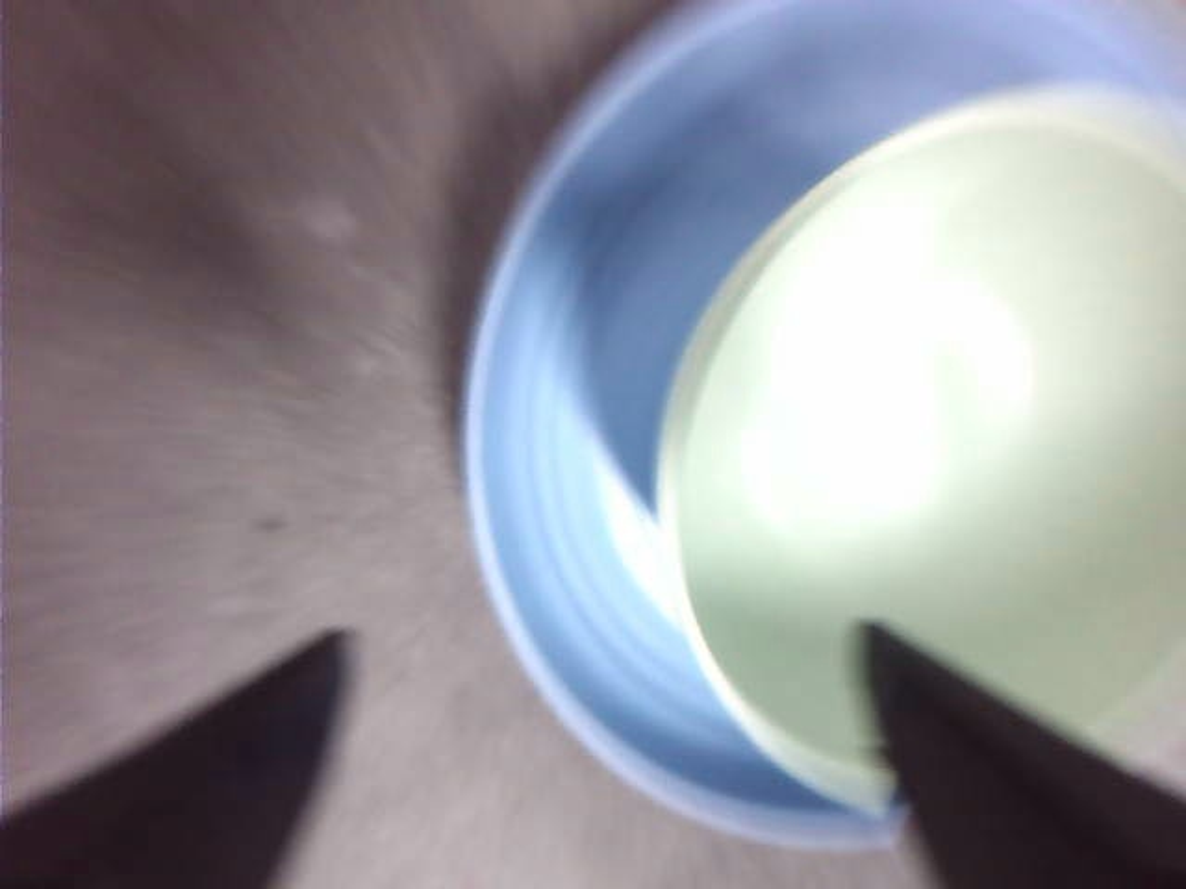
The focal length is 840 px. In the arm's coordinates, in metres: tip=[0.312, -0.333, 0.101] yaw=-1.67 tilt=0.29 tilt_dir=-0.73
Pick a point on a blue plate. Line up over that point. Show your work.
Blue plate: pixel (738, 102)
Going straight down, the gripper lands at: (560, 540)
Offset right in the image ≈ 0.037 m
Offset up in the image ≈ 0.093 m
Image right, in the arm's axes = (cos(yaw), sin(yaw)) = (cos(-1.67), sin(-1.67)) = (-0.099, -0.995)
Image up, in the arm's axes = (-sin(yaw), cos(yaw)) = (0.995, -0.099)
Move = offset right × image right + offset up × image up = 0.037 × (-0.099, -0.995) + 0.093 × (0.995, -0.099) = (0.089, -0.046) m
Goal = tip + move = (0.312, -0.333) + (0.089, -0.046) = (0.401, -0.379) m
Distance to move = √(0.089² + (-0.046)²) = 0.100 m
Lined up already (within 0.02 m)? 0.100 ≥ 0.02, so no
